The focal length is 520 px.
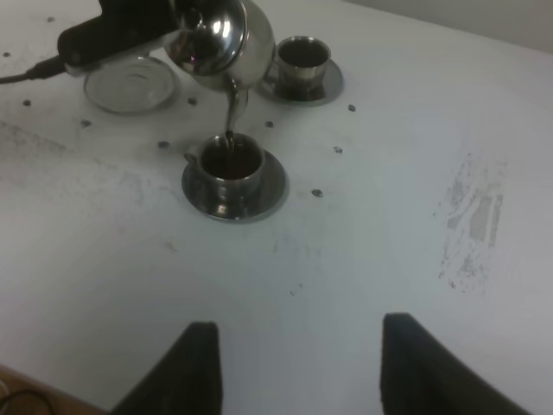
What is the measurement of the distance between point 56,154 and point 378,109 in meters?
0.33

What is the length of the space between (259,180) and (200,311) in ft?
0.42

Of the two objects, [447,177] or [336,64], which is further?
[336,64]

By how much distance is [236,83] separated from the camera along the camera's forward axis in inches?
15.83

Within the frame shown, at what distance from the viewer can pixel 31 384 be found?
92 millimetres

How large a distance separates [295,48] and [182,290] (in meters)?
0.30

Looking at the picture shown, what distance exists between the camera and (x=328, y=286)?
1.371 ft

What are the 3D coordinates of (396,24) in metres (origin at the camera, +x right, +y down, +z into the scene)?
(0.157, -0.241, 0.679)

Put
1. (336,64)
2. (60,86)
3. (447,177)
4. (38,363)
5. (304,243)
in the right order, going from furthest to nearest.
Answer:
(336,64) > (60,86) > (447,177) > (304,243) > (38,363)

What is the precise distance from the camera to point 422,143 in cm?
53.3

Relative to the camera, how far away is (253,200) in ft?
1.51

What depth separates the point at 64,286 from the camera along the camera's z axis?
1.333 feet

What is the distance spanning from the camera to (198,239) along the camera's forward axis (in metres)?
0.44

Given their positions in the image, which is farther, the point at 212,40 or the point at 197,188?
the point at 197,188

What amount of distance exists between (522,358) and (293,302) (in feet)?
1.01

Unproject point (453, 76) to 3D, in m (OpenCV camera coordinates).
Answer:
(0.208, -0.157, 0.612)

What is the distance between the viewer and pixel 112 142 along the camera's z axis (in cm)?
51.1

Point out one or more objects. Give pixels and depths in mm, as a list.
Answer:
- thin spout (234, 102): 425 mm
- cupless steel dish (130, 86): 561 mm
